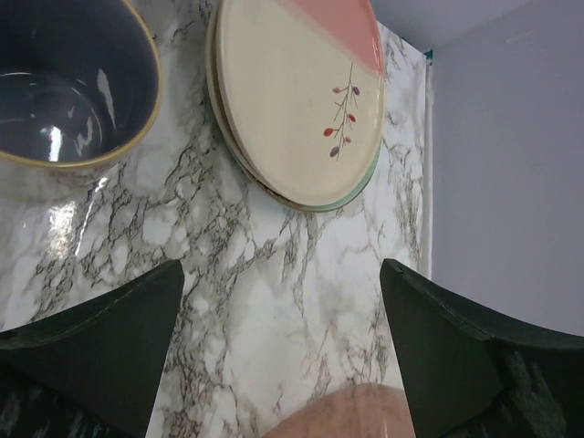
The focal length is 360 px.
[request] Estimate how far from the lens the lilac mug at 64,82 is. Measure in cm.
[reply] 21.8
[request] How far are the pink-and-cream plate at 297,91 and the plastic bin at 351,415 from each other (cm)?
[reply] 33.0
[request] Where along the depth axis is the spot at pixel 499,100, counting from the camera (cm)?
[reply] 46.2
[request] Which is the far one, the spot at pixel 403,43 or the spot at pixel 65,306?
[reply] spot at pixel 403,43
[request] Say how much deeper the plastic bin at 351,415 sits than the pink-and-cream plate at 297,91. Measure in cm.
[reply] 9.1
[request] what depth is the spot at pixel 108,82 at
Measure in cm.
[reply] 18.7
[request] what's the real distance the lilac mug at 64,82 to the spot at pixel 367,296
Measure in cm.
[reply] 33.8
[request] Give the depth of the spot at pixel 324,76 relative to the camera. Measure in cm.
[reply] 30.8
